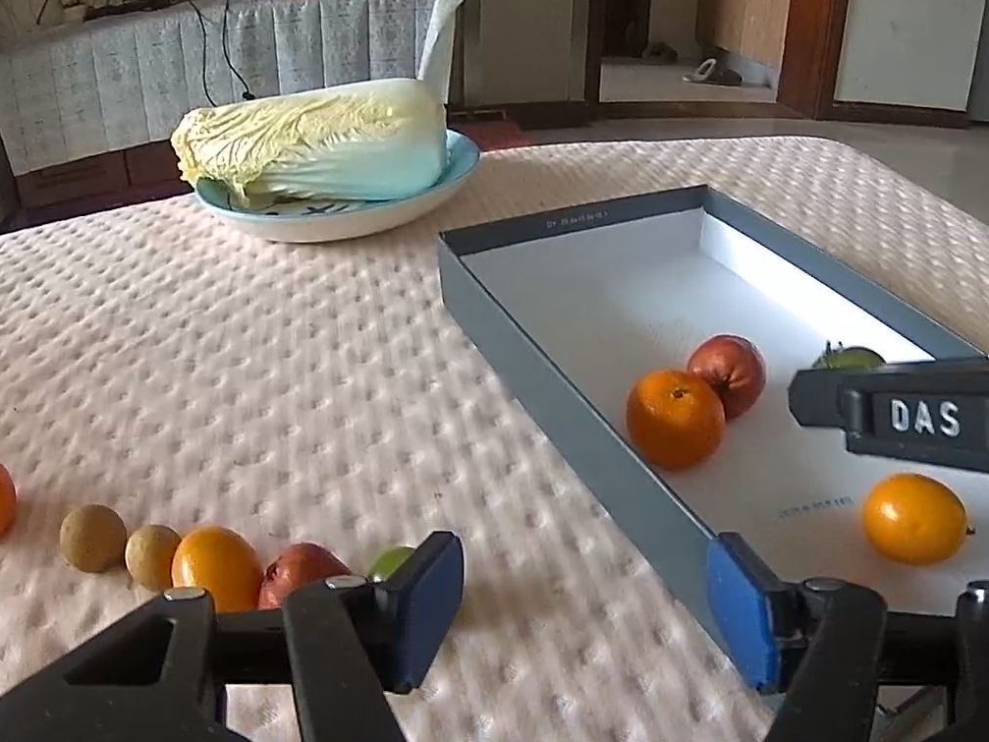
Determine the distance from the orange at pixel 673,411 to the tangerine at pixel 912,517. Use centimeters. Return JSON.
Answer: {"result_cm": 9.5}
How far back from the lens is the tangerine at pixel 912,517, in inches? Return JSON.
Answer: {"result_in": 9.1}
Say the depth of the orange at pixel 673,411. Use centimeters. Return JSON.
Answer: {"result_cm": 26.9}
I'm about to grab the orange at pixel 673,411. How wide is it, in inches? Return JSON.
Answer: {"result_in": 1.5}
